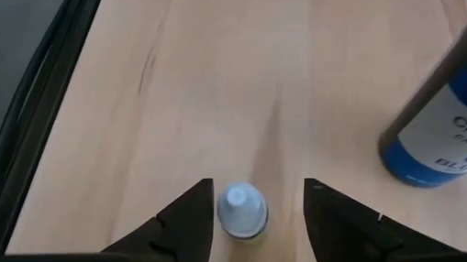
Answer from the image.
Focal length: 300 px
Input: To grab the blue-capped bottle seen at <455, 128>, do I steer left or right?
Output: Right.
